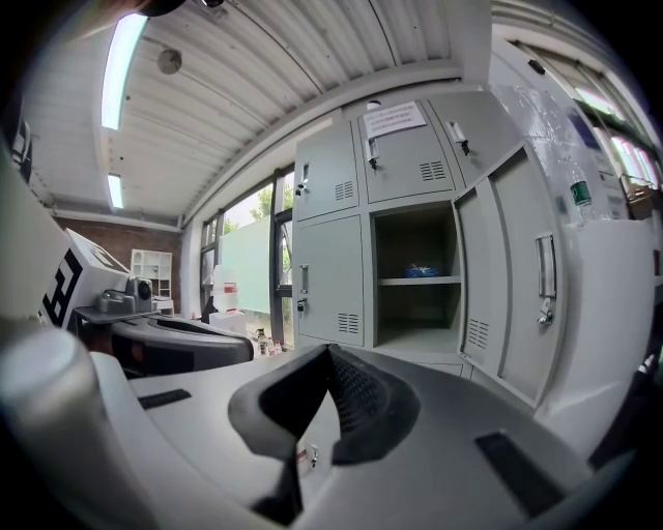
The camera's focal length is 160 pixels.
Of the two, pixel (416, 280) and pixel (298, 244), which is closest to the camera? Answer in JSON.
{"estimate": "pixel (416, 280)"}
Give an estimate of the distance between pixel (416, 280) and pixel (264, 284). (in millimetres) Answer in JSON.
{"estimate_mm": 1735}
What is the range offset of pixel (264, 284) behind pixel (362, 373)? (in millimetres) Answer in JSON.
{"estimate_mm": 1722}
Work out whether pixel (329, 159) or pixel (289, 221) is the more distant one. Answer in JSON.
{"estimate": "pixel (289, 221)"}
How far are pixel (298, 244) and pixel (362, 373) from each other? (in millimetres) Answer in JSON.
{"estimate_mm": 559}
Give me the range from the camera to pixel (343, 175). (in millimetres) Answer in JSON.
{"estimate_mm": 516}
